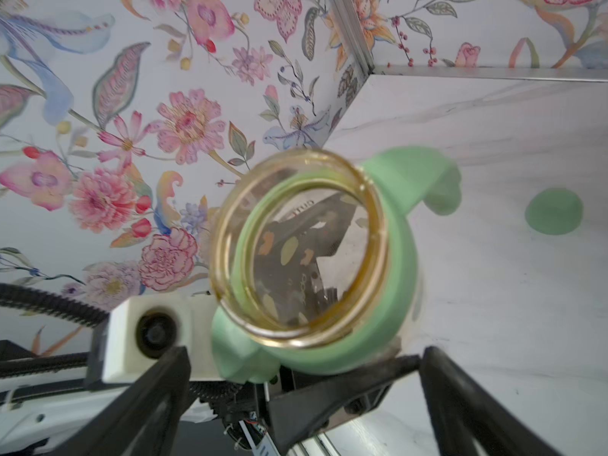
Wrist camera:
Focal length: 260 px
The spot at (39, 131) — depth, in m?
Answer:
0.407
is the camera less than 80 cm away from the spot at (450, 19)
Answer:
Yes.
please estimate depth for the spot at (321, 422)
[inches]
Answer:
4.9
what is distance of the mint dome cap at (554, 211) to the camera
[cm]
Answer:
36.1
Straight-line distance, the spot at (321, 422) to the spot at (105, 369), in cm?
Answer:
9.5
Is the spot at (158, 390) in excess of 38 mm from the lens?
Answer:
Yes.
